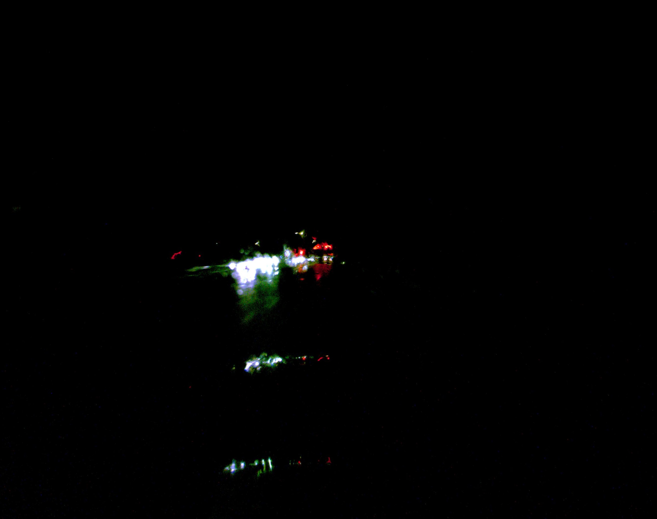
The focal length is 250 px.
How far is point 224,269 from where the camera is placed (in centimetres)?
3691

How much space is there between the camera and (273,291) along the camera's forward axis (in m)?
11.4

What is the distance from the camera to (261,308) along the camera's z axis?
24.8 ft

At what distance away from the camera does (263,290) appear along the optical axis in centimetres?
1197

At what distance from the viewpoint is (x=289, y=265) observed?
56.0m

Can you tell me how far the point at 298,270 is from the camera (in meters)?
56.3

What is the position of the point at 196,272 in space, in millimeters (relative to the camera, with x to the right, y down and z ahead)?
(-16085, 1617, 28986)

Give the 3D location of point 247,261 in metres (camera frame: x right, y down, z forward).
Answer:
(-12.99, 0.57, 37.39)

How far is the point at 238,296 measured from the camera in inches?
393

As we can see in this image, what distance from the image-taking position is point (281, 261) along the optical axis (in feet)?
183

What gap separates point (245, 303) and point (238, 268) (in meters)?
30.9

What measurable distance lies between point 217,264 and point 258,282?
31.5 meters

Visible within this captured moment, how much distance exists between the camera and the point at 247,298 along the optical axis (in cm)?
949

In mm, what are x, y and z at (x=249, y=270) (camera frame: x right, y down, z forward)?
(-12727, 1802, 37413)
